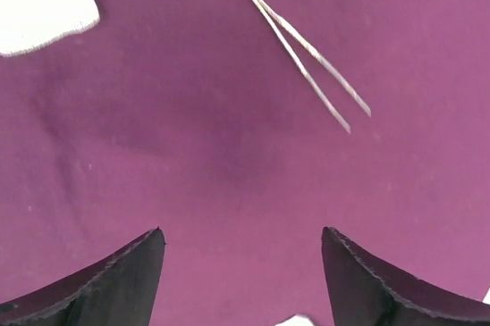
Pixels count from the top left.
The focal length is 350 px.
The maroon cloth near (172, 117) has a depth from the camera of 6.7 in.
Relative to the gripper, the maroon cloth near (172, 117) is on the left.
